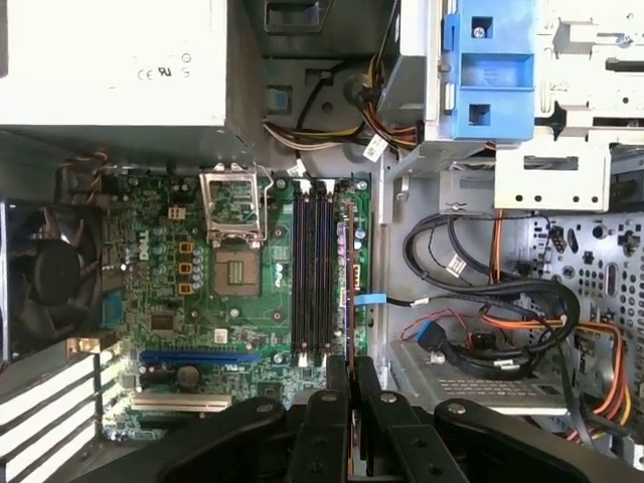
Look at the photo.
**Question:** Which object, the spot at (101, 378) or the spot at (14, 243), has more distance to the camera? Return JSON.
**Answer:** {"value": "spot at (101, 378)"}

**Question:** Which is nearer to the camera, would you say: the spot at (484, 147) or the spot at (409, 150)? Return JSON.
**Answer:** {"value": "spot at (484, 147)"}

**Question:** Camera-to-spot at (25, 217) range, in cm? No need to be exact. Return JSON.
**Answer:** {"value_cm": 23}

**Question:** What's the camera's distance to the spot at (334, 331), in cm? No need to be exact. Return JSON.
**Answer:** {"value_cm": 35}

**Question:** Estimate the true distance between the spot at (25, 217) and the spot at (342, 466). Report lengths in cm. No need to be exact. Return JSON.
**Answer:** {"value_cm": 24}

